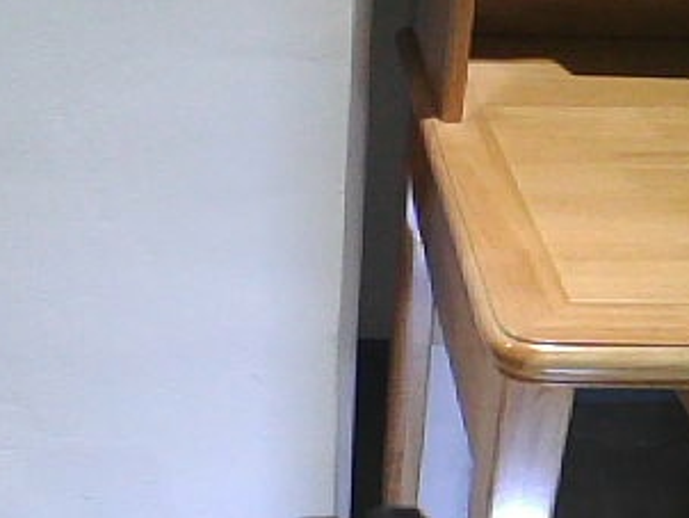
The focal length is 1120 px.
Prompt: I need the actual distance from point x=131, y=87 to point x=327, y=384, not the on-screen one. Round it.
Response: About 28 cm.

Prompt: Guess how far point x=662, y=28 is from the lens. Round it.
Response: About 99 cm.

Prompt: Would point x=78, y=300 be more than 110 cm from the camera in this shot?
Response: No.

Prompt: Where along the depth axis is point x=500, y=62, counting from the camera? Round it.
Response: About 92 cm.

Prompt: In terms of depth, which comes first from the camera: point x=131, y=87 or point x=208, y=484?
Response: Point x=131, y=87.

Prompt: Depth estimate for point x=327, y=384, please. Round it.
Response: About 89 cm.

